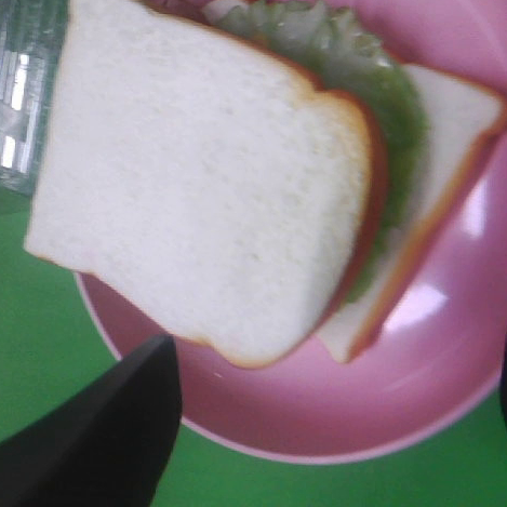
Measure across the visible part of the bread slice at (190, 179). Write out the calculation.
Real size ≈ 9.9 cm
Opposite edges: (133, 303), (252, 47)
Apparent size = sqrt((252 - 133)^2 + (303 - 47)^2) = 282 px
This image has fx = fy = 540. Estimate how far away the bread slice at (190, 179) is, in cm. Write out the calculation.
Distance = focal length * real size / apparent size = 540 * 9.9 / 282 = 19.0 cm
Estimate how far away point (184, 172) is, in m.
0.18
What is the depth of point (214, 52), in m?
0.17
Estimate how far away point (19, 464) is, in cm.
7.1
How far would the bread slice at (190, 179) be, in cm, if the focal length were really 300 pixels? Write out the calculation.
Distance = focal length * real size / apparent size = 300 * 9.9 / 282 = 10.5 cm
